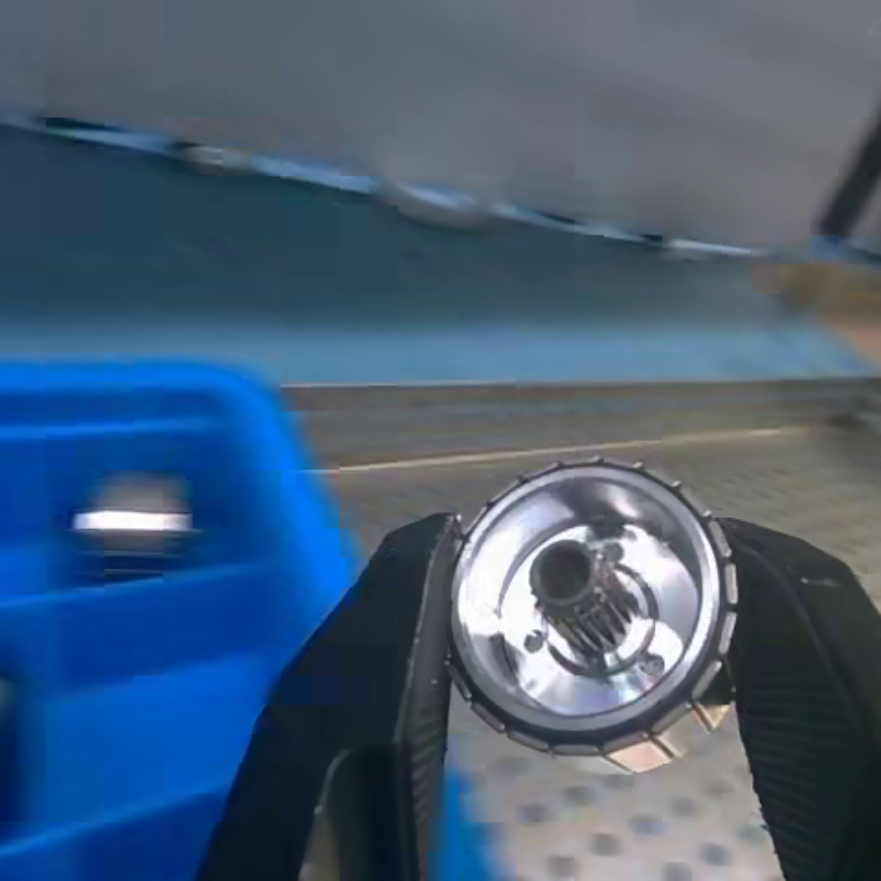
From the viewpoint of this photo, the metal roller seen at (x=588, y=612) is 9 centimetres away.
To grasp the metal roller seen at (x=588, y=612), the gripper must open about 4 centimetres.
